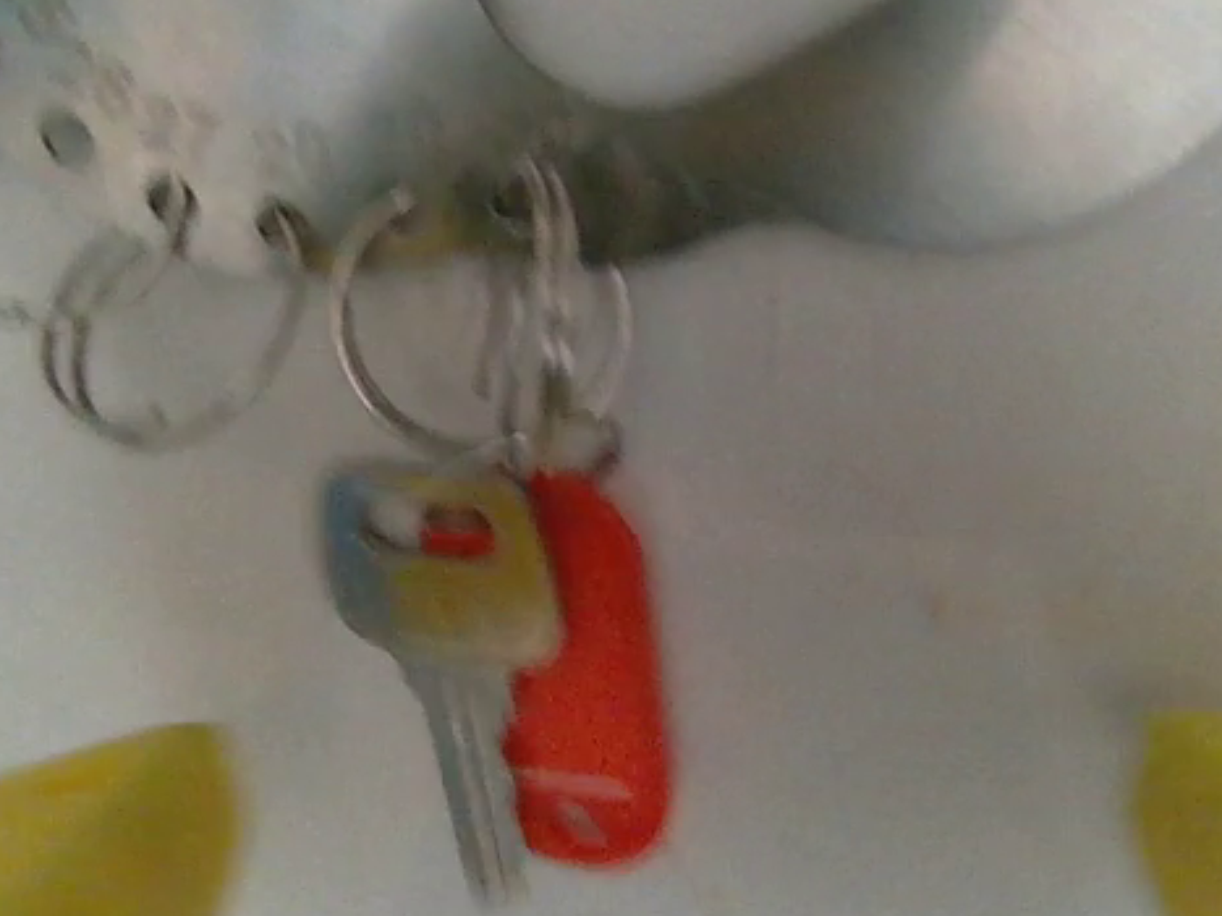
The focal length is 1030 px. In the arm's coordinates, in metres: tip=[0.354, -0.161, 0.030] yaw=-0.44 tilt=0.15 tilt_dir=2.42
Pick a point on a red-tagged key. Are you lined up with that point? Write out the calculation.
Red-tagged key: pixel (590, 755)
Going straight down, the gripper lands at: (693, 698)
Gap right in the image: about -0.010 m
Gap up in the image: about -0.006 m
Image right, in the arm's axes = (cos(yaw), sin(yaw)) = (cos(-0.44), sin(-0.44)) = (0.905, -0.426)
Image up, in the arm's axes = (-sin(yaw), cos(yaw)) = (0.426, 0.905)
Move = gap right * image right + gap up * image up = -0.010 * (0.905, -0.426) + (-0.006) * (0.426, 0.905) = (-0.012, -0.001) m
New position = tip + move = (0.354, -0.161) + (-0.012, -0.001) = (0.342, -0.162) m
Length of the move = sqrt((-0.012)^2 + (-0.001)^2) = 0.012 m
Lined up (within 0.02 m)? 0.012 < 0.02, so yes
